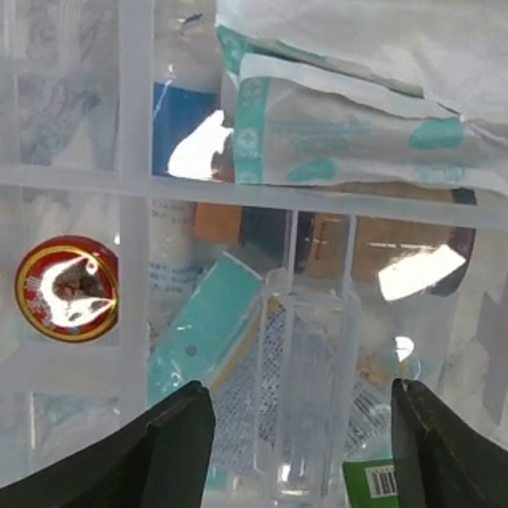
Setting something down next to the red disc but not between the medicine kit and the red disc, which side of the red disc should it go, right or left? left
Would the red disc be cut away before the middle if you cropped the photo bit by bit from its left side? yes
